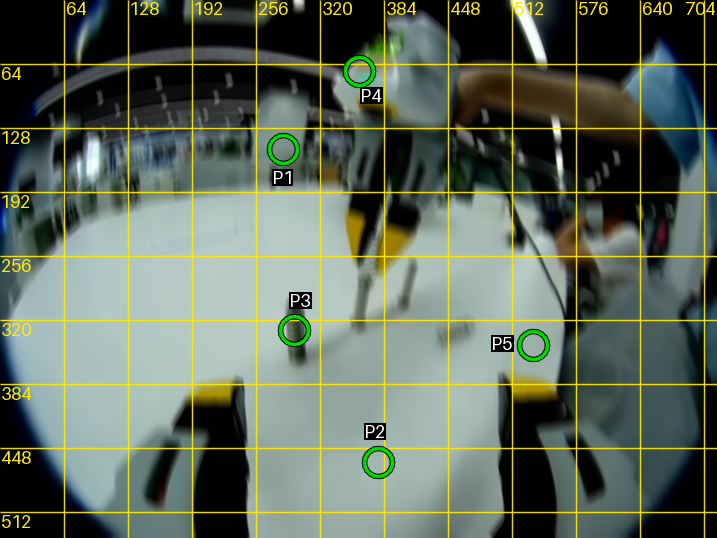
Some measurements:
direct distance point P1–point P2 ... 555.4 cm
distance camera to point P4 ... 10.4 cm
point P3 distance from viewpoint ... 18.2 cm
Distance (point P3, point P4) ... 19.2 cm
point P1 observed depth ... 452.7 cm
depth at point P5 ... 25.6 cm
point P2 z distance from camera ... 12.5 cm
